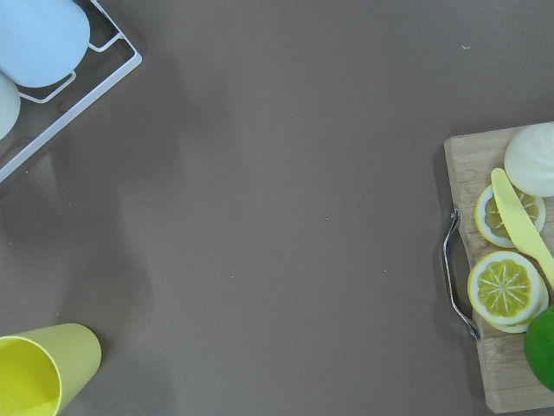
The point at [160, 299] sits 371 mm from the camera.
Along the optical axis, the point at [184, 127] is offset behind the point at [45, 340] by 67 mm.
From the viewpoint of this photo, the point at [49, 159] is 382 mm away.
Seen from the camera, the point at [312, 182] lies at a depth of 369 mm.
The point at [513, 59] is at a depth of 364 mm.
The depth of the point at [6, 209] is 382 mm.
